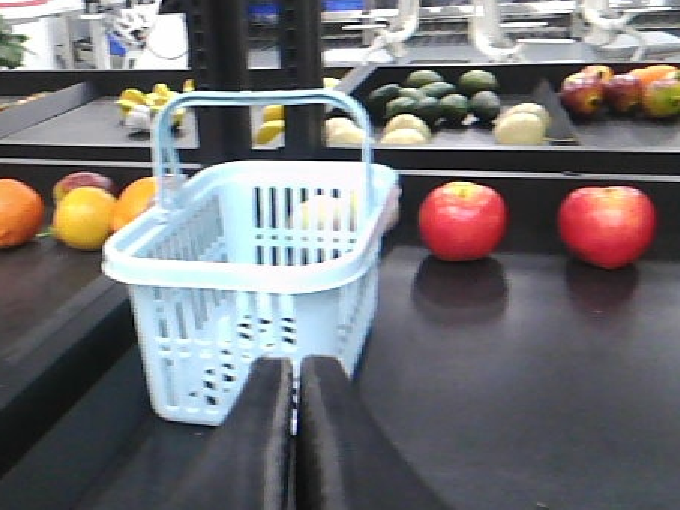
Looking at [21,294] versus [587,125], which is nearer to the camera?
[21,294]

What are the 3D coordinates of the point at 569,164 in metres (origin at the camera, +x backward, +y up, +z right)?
(-1.030, 0.124, 0.310)

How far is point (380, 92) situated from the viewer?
59.24 inches

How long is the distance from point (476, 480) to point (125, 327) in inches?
12.87

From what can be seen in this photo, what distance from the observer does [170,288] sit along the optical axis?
53.2cm

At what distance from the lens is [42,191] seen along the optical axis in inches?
44.12

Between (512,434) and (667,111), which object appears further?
(667,111)

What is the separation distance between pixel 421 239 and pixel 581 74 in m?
0.756

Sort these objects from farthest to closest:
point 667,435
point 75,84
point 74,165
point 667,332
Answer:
point 75,84, point 74,165, point 667,332, point 667,435

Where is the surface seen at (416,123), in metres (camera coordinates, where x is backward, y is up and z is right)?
(-1.221, 0.216, 0.125)

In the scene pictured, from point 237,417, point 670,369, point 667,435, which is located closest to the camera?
point 237,417

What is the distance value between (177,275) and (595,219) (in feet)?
1.641

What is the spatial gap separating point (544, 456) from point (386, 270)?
1.145 feet

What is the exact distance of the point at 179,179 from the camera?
0.659 metres

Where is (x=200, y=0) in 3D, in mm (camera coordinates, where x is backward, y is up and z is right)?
(-983, 344, -188)

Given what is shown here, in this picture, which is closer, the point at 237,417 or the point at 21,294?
the point at 237,417

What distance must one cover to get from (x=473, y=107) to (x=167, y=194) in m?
0.945

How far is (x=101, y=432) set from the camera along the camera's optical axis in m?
0.570

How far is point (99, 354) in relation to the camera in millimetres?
621

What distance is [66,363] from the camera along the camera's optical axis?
57.6 centimetres

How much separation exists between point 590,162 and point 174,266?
0.698 metres

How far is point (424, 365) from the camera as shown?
26.33 inches

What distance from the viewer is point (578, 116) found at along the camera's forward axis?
57.40 inches
